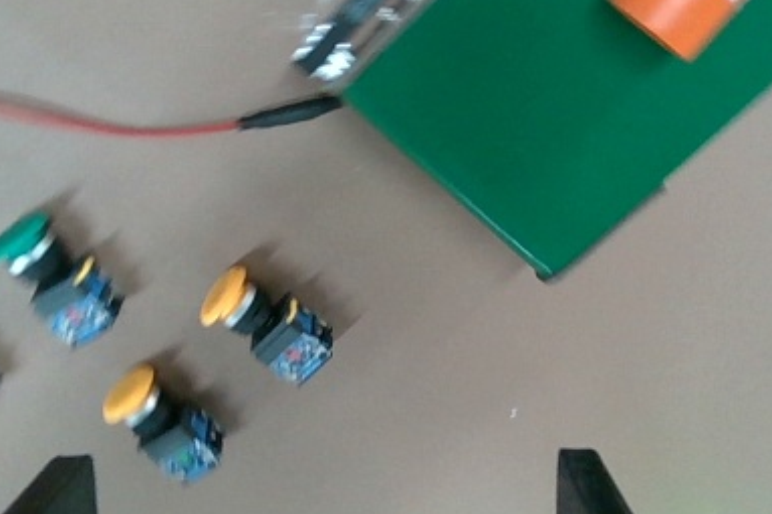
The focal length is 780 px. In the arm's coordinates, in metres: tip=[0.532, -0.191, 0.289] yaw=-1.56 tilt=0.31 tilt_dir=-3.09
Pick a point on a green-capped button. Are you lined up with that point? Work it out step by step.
Green-capped button: pixel (15, 244)
Going straight down, the gripper lands at: (351, 115)
Gap right in the picture ≈ -0.195 m
Gap up in the picture ≈ -0.084 m
Picture right, in the arm's axes = (cos(yaw), sin(yaw)) = (cos(-1.56), sin(-1.56)) = (0.011, -1.000)
Picture up, in the arm's axes = (-sin(yaw), cos(yaw)) = (1.000, 0.011)
Move = gap right × picture right + gap up × picture up = -0.195 × (0.011, -1.000) + (-0.084) × (1.000, 0.011) = (-0.086, 0.194) m
Target = tip + move = (0.532, -0.191) + (-0.086, 0.194) = (0.446, 0.003) m
Distance to move = √((-0.086)² + 0.194²) = 0.212 m
Lined up (within 0.02 m)? 0.212 ≥ 0.02, so no
